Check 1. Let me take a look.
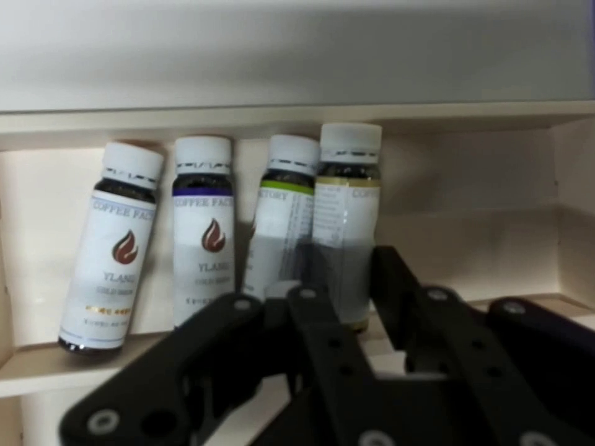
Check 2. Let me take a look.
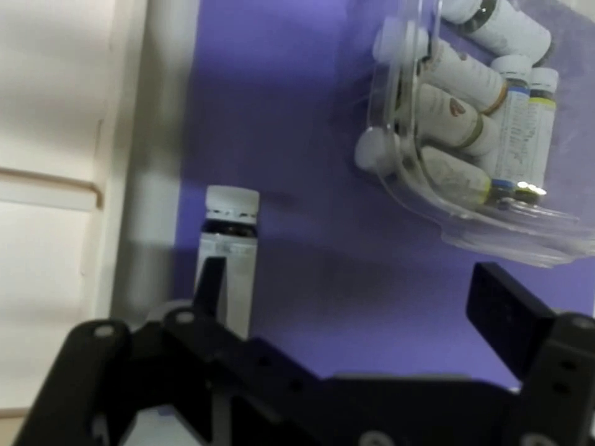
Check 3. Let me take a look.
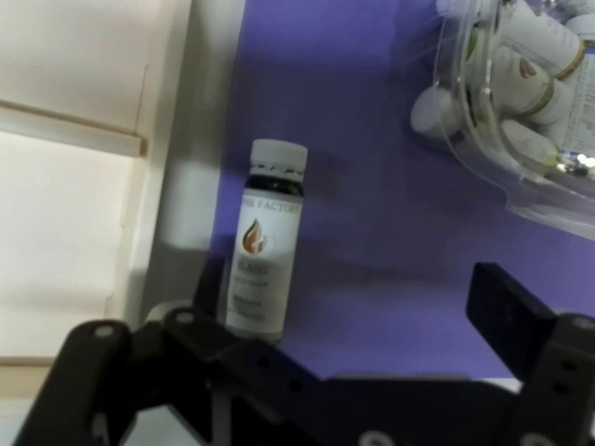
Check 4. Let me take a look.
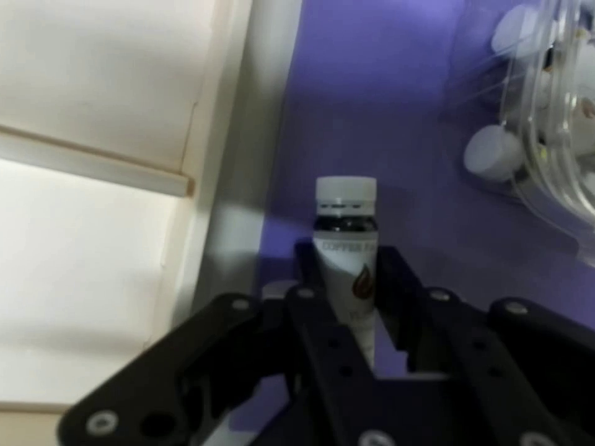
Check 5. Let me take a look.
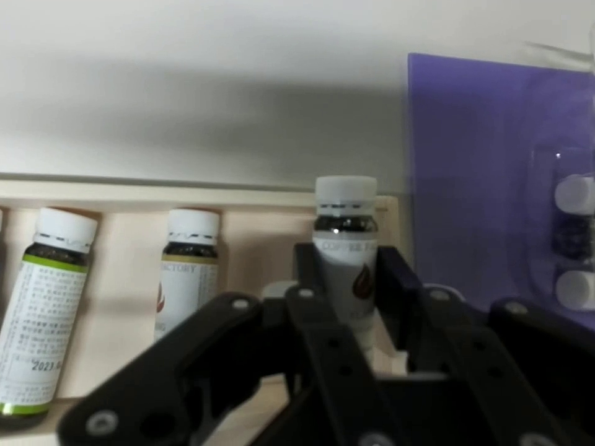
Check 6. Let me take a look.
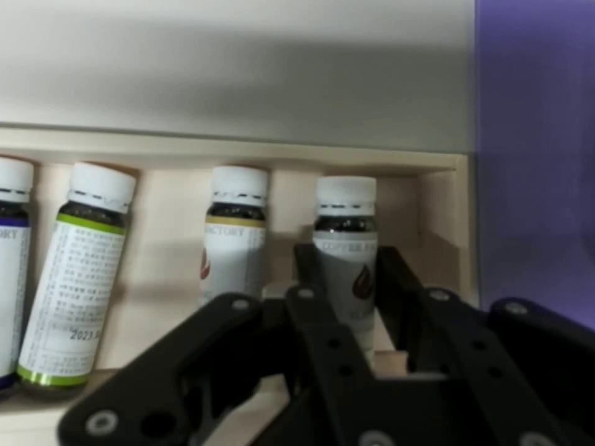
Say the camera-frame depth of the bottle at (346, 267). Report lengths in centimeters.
15.8
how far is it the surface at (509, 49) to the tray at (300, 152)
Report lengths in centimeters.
12.8
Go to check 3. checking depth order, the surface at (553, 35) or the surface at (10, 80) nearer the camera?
surface at (10, 80)
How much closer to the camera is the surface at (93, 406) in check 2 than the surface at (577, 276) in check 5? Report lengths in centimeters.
17.7
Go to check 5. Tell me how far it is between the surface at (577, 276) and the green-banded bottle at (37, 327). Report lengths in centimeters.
26.6
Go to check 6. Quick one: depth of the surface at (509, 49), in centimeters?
22.8
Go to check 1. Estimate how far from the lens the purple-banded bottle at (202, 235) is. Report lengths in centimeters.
17.0
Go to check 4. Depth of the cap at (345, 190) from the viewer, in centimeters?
15.8
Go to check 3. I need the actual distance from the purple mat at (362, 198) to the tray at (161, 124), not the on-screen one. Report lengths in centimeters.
10.0
